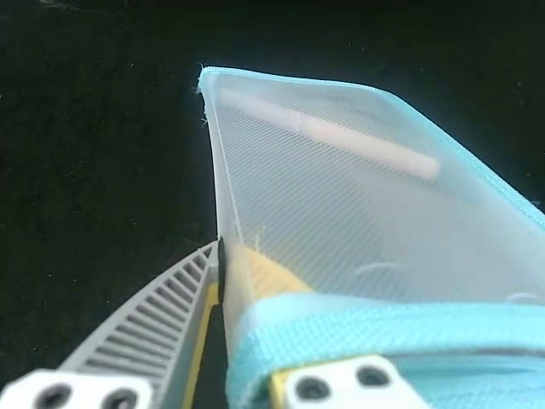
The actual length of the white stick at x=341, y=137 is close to 15.4 centimeters.
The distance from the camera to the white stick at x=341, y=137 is 25.8 centimeters.
